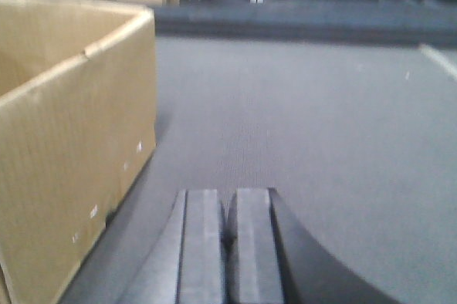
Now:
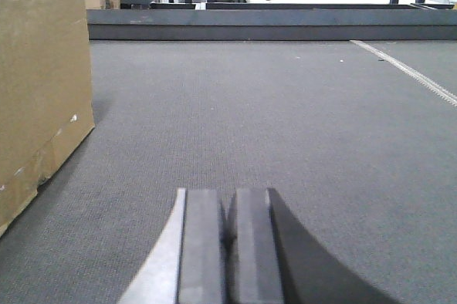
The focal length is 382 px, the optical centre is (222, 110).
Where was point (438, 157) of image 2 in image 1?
out of view
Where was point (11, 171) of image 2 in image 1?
[86, 215]
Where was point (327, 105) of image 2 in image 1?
[388, 137]
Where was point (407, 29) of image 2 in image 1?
out of view
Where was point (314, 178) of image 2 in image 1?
[370, 235]
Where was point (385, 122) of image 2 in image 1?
[450, 165]
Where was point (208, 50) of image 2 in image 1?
[266, 53]
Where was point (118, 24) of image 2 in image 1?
[178, 20]
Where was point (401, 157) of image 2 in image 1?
out of view
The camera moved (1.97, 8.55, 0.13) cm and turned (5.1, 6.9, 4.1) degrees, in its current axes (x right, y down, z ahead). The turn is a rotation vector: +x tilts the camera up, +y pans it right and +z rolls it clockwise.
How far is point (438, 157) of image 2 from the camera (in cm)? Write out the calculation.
Same point in image 1: out of view, so can't triangulate
Depth by eye ~ 45.3 cm
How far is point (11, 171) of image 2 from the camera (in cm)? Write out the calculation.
Same point in image 1: (86, 215)
Lens distortion: small
Corrected for the turn = (86, 215) rotated by (-5.1, -6.9, -4.1) degrees = (36, 271)
Disparity in y = 271 - 171 = 100 px
Pixels from centre = 271 - 110 = 161 px
Depth = (focal length * move down - pixels from centre * move ahead) / disparity = (382 * 8.55 - 161 * 0.13) / 100 = (3266.1 - 20.93) / 100 = 3245.17 / 100 = 32.5 cm
